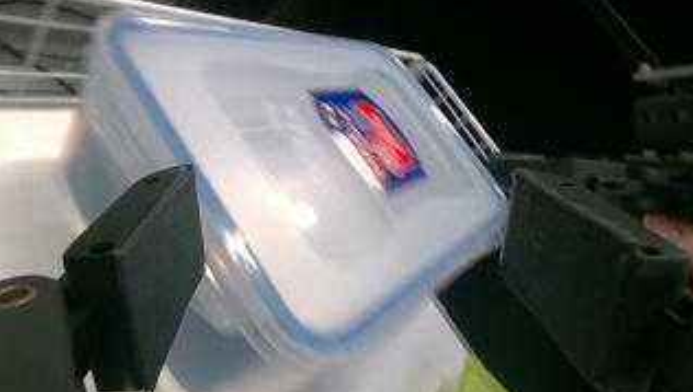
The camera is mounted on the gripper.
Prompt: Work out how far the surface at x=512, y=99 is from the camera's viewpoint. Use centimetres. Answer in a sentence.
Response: From where the picture was taken, the surface at x=512, y=99 is about 114.1 centimeters away.

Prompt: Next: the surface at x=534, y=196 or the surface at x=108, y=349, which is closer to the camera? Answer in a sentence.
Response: Of the surface at x=108, y=349 and the surface at x=534, y=196, the one nearer the lens is the surface at x=108, y=349.

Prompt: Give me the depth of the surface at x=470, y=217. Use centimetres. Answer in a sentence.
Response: Seen from the camera, the surface at x=470, y=217 lies at a depth of 23.8 centimeters.

